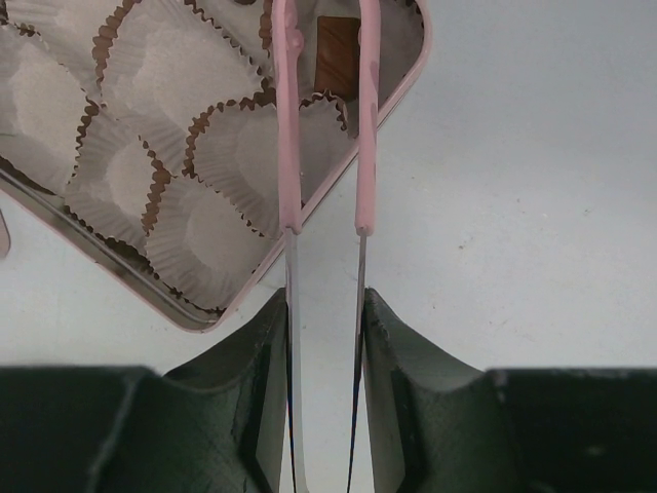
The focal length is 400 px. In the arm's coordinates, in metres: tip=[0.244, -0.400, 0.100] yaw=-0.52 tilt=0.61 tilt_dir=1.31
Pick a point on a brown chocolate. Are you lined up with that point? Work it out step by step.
Brown chocolate: pixel (339, 50)
Spot straight below the gripper: (355, 238)
Error right in the image ≈ -0.005 m
Error up in the image ≈ 0.094 m
Image right, in the arm's axes = (cos(yaw), sin(yaw)) = (cos(-0.52), sin(-0.52)) = (0.868, -0.497)
Image up, in the arm's axes = (-sin(yaw), cos(yaw)) = (0.497, 0.868)
Move = error right × image right + error up × image up = -0.005 × (0.868, -0.497) + 0.094 × (0.497, 0.868) = (0.042, 0.084) m
New position = tip + move = (0.244, -0.400) + (0.042, 0.084) = (0.286, -0.316) m
Distance to move = √(0.042² + 0.084²) = 0.094 m
Lined up (within 0.02 m)? 0.094 ≥ 0.02, so no
